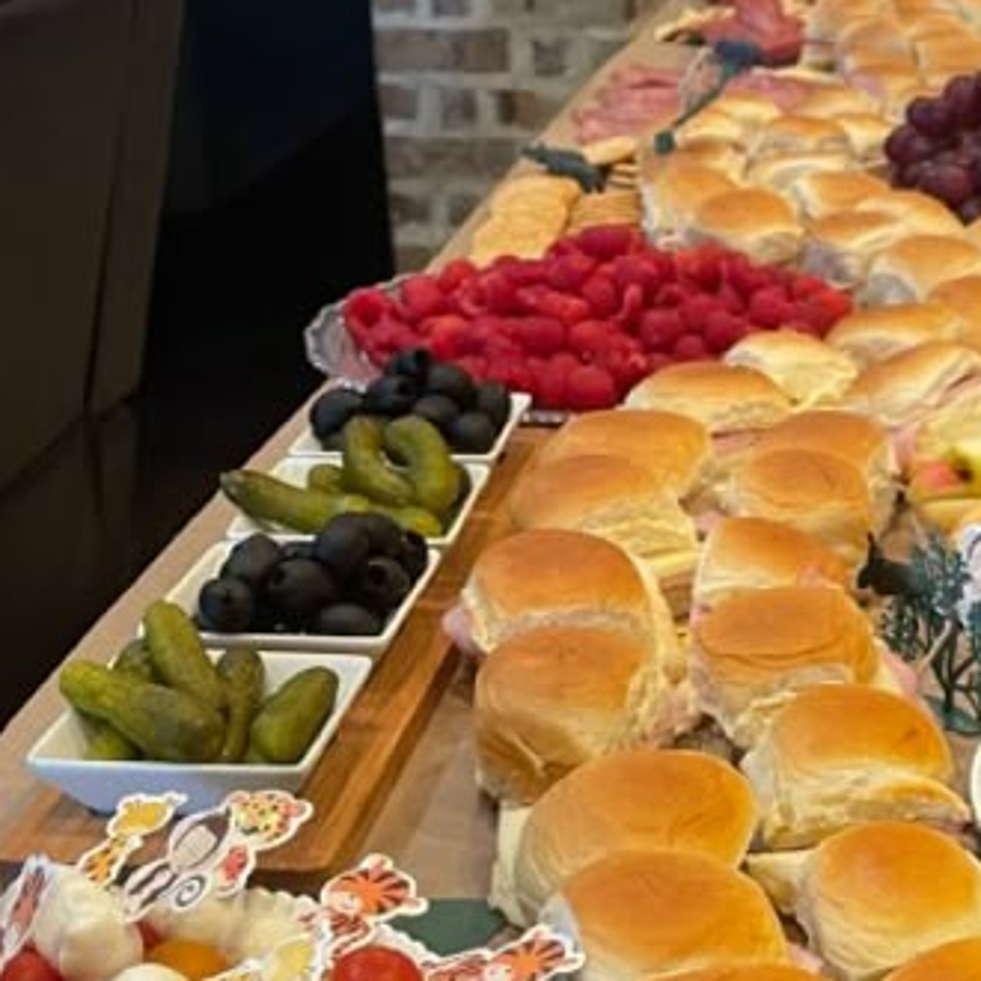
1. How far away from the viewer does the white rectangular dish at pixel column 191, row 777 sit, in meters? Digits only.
1.22
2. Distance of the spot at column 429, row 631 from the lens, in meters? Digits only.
1.37
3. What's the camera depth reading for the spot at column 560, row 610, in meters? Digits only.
1.29
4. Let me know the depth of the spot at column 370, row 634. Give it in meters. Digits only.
1.32
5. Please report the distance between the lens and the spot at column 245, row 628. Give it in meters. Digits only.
1.32
